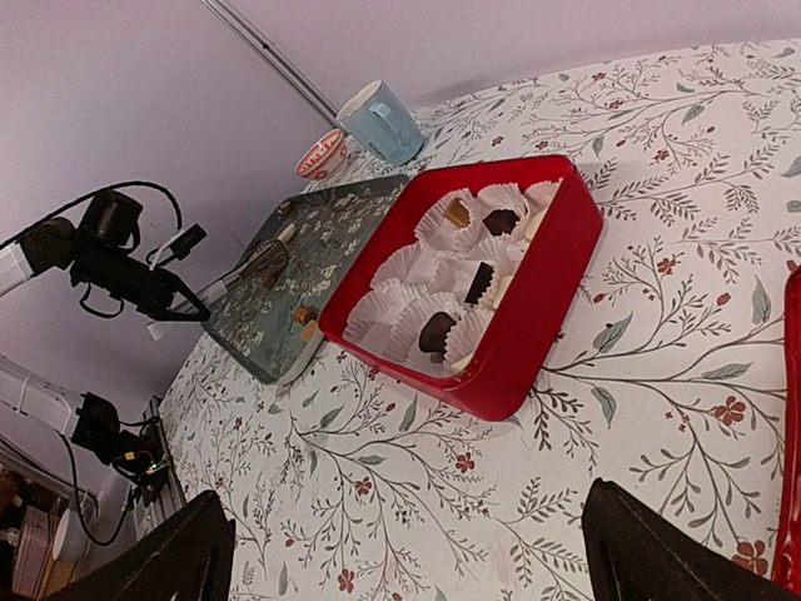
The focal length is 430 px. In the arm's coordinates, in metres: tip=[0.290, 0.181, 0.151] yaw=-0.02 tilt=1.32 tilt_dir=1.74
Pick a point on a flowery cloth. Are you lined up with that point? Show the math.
Flowery cloth: pixel (363, 488)
Where the gripper would land if lowered straight down: (583, 565)
Gap right in the picture: about -0.151 m
Gap up in the picture: about 0.087 m
Picture right, in the arm's axes = (cos(yaw), sin(yaw)) = (cos(-0.02), sin(-0.02)) = (1.000, -0.020)
Picture up, in the arm's axes = (-sin(yaw), cos(yaw)) = (0.020, 1.000)
Move = gap right * picture right + gap up * picture up = -0.151 * (1.000, -0.020) + 0.087 * (0.020, 1.000) = (-0.149, 0.090) m
New position = tip + move = (0.290, 0.181) + (-0.149, 0.090) = (0.141, 0.271) m
Distance to move = sqrt((-0.149)^2 + 0.090^2) = 0.174 m
Lined up (within 0.02 m)? 0.174 >= 0.02, so no
